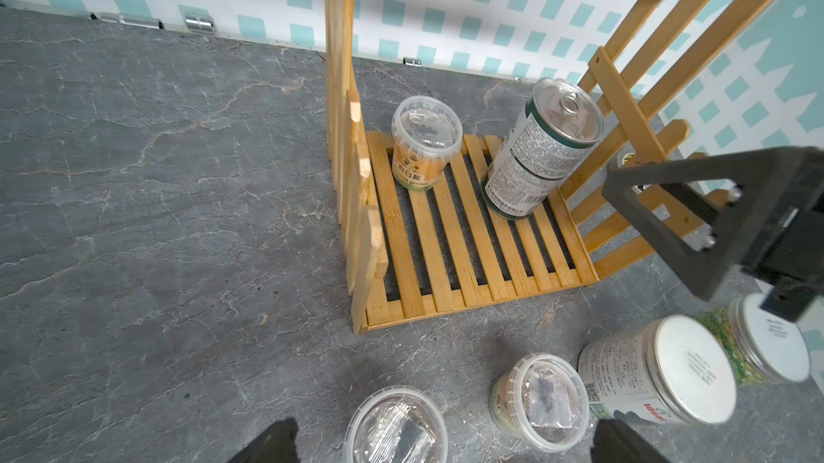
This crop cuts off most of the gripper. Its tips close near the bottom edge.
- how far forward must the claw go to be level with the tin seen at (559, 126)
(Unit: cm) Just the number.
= 22.6
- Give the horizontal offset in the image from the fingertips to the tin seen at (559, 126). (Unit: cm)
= 10.1 right
